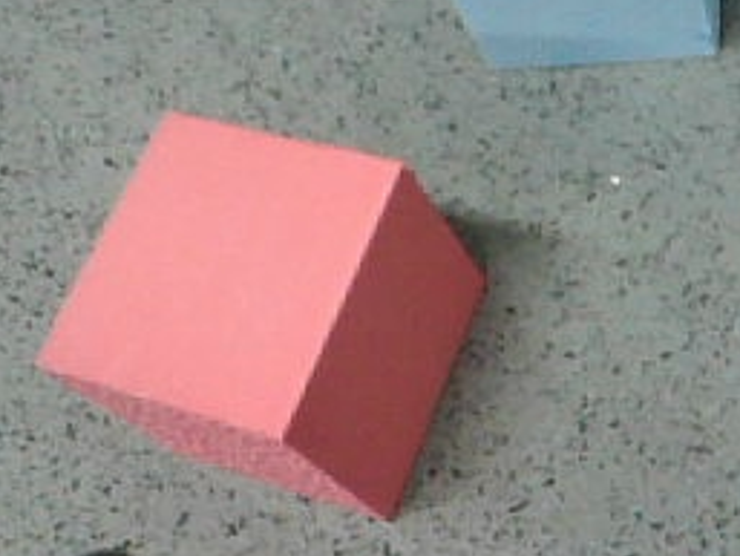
### camera to point (47, 390) distance pls
~14.6 inches

### camera to point (516, 208) distance pls
~13.5 inches

### camera to point (110, 41) distance pls
~16.3 inches

### camera to point (125, 234) distance pls
~12.0 inches

### camera to point (318, 240) distance pls
~11.3 inches

